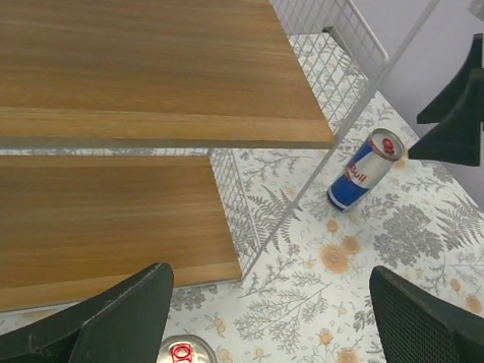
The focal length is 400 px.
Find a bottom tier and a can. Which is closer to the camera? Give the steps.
Bottom tier: pixel (54, 229), depth ≈ 43.3 cm
Can: pixel (382, 147), depth ≈ 52.2 cm
Compare the depths: 43.3 < 52.2
Closer: bottom tier
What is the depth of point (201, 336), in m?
0.443
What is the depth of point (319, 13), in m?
0.873
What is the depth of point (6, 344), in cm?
7.7
